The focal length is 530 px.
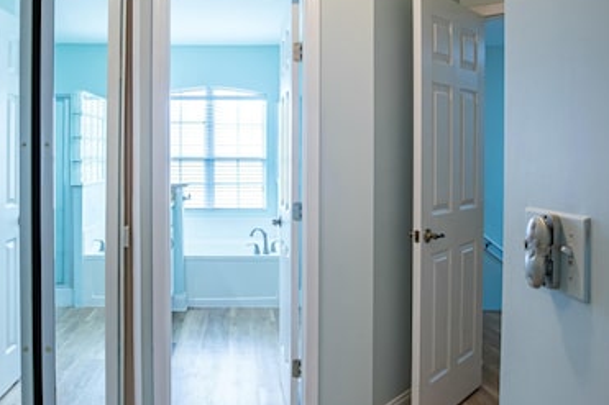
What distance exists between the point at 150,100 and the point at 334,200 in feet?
3.00

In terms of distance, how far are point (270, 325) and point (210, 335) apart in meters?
0.50

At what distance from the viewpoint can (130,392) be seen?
2.16 meters

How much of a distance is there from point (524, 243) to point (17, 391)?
1.06 m

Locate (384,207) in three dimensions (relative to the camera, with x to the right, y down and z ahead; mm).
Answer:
(361, 21, 2472)

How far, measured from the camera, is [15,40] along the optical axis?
3.57ft

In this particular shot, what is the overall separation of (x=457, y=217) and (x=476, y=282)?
1.45 ft

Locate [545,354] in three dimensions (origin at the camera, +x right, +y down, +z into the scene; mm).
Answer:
(345, 220, 801)

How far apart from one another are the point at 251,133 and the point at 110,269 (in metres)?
3.82

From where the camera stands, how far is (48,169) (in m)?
1.24

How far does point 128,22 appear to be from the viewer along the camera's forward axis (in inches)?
83.9

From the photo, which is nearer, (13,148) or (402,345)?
(13,148)

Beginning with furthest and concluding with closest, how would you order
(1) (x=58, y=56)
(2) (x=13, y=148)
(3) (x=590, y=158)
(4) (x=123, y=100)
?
(4) (x=123, y=100)
(1) (x=58, y=56)
(2) (x=13, y=148)
(3) (x=590, y=158)

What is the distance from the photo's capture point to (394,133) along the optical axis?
2.49m

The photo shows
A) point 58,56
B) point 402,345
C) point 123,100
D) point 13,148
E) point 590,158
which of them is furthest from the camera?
point 402,345

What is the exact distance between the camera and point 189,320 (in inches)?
166

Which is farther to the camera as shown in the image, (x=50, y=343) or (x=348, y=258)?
(x=348, y=258)

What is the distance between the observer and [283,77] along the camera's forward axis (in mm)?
2960

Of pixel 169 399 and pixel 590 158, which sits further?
pixel 169 399

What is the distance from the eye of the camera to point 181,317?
4.29 metres

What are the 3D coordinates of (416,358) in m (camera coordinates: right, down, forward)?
(0.50, 0.70, 2.46)

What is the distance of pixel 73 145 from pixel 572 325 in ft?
4.49

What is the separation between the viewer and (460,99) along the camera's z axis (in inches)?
107
